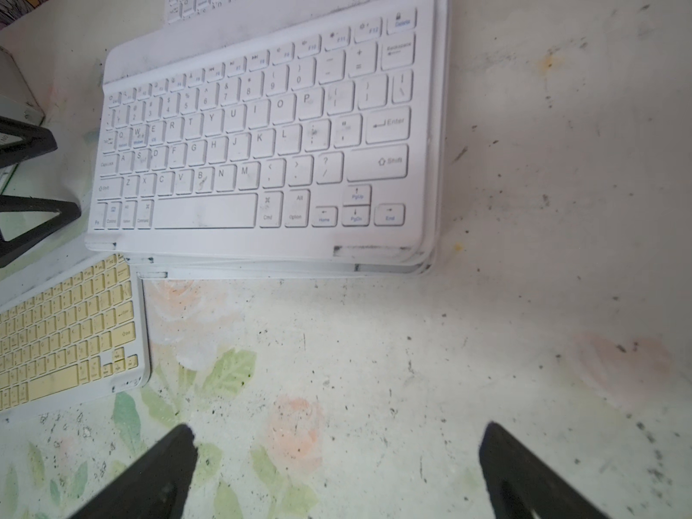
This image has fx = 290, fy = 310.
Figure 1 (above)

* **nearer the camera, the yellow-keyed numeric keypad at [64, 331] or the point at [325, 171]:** point at [325, 171]
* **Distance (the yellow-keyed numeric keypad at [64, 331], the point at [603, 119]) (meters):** 0.452
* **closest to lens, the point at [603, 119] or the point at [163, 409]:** point at [603, 119]
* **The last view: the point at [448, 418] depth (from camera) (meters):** 0.157
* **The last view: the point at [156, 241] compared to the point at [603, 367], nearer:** point at [603, 367]
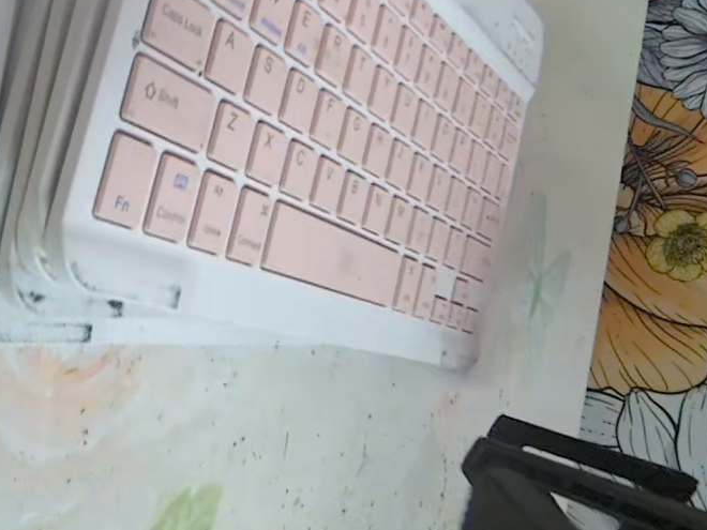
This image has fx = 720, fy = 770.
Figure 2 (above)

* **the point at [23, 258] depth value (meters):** 0.153
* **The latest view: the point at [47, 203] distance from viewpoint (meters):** 0.145
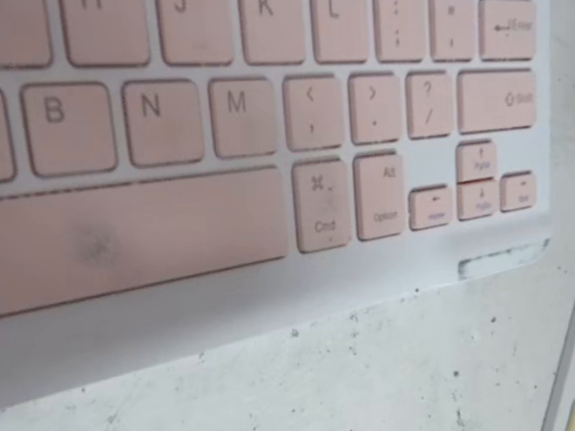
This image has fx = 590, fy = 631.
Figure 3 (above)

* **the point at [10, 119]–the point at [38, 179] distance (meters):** 0.010
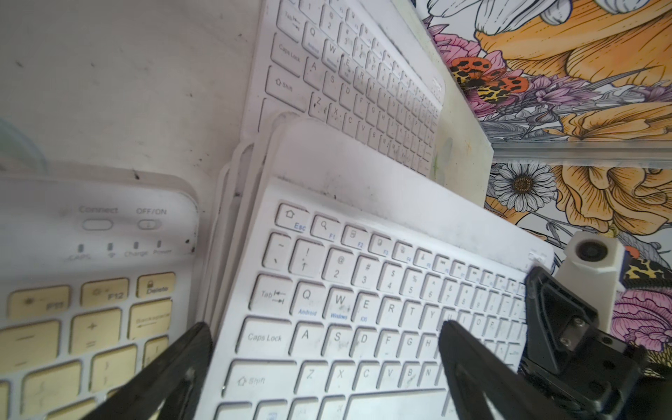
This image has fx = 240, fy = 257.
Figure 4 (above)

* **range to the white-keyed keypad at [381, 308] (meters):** 0.130
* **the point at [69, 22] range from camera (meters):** 0.080
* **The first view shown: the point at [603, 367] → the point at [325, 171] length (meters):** 0.160
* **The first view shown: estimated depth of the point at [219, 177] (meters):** 0.180
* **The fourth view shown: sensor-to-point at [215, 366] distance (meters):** 0.093
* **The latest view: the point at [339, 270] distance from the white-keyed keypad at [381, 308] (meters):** 0.036
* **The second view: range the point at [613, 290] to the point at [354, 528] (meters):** 0.477
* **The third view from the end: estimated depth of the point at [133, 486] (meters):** 0.229
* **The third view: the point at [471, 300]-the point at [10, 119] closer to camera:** point at [10, 119]
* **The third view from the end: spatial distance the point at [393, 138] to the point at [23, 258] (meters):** 0.146
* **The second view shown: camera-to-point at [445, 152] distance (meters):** 0.300
